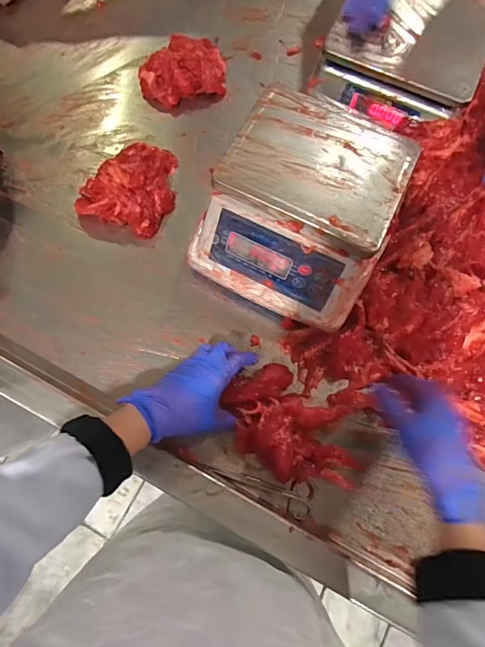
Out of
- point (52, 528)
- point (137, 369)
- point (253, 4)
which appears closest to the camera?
point (52, 528)

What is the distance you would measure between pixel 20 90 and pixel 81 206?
27.6cm

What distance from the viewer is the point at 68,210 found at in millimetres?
652

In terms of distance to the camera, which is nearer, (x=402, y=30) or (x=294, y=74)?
(x=402, y=30)

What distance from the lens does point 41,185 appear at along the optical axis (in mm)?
660

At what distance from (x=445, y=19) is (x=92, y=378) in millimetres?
692

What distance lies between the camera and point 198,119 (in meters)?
0.706

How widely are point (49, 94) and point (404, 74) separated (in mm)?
562

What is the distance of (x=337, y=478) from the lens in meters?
0.535

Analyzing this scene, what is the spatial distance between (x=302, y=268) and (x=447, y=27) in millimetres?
415

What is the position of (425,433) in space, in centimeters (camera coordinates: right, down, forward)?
(17.5, 10.5, 40.8)

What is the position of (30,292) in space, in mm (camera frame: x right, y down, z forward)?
(-302, -44, 610)

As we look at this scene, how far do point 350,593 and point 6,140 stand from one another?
0.784 m

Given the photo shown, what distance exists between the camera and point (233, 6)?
777 mm

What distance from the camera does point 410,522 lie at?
52.1 centimetres

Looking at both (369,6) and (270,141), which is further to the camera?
(369,6)

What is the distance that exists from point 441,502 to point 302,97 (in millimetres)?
483

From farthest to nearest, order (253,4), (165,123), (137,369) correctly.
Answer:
(253,4) → (165,123) → (137,369)

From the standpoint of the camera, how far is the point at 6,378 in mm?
519

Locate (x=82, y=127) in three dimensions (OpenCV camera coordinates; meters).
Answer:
(-0.259, -0.317, 0.694)

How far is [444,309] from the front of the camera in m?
0.575

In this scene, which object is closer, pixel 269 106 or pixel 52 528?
pixel 52 528

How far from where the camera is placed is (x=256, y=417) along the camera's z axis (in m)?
0.531
